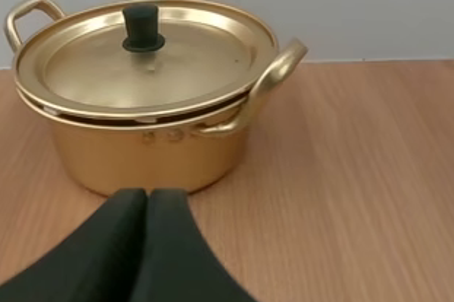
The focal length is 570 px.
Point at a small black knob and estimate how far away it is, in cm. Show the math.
Position in the image: (140, 18)
Edge pixels: (143, 5), (143, 51)
Size in the image = 51 - 5 = 46 px
Physical size ~ 2.9 cm
Depth = focal length * physical size / size in the image = 570 * 2.9 / 46 = 35.9 cm
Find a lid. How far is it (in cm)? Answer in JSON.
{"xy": [129, 62], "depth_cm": 34.9}
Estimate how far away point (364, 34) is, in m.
0.495
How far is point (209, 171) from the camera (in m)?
0.348
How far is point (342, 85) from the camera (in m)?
0.466
